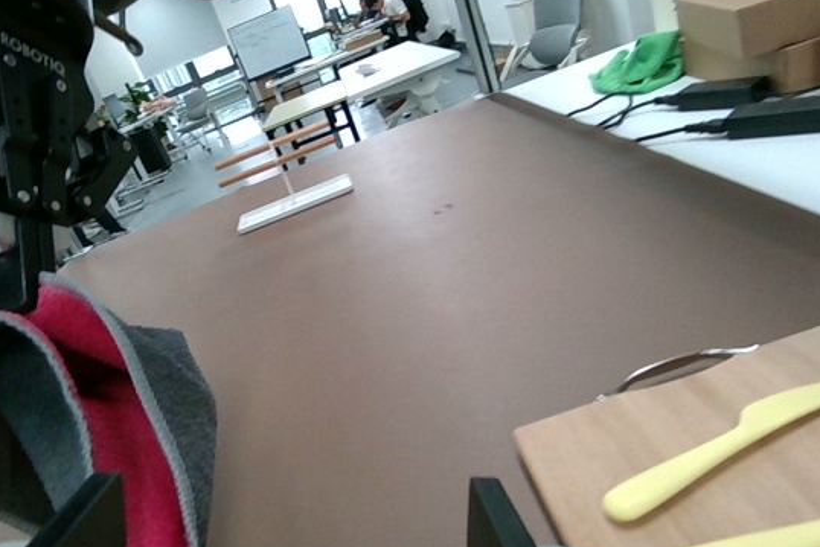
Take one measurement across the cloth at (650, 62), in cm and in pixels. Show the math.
True size ~ 13.9 cm
Opposite edges: (604, 68), (680, 59)
Size in the image = sqrt((680 - 604)**2 + (68 - 59)**2) = 77 px
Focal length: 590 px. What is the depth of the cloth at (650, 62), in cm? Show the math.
Depth = focal length * true size / size in the image = 590 * 13.9 / 77 = 106.5 cm
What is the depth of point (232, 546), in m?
0.422
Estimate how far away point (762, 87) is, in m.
0.801
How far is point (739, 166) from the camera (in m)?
0.652
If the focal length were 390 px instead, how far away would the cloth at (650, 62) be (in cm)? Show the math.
Depth = focal length * true size / size in the image = 390 * 13.9 / 77 = 70.4 cm
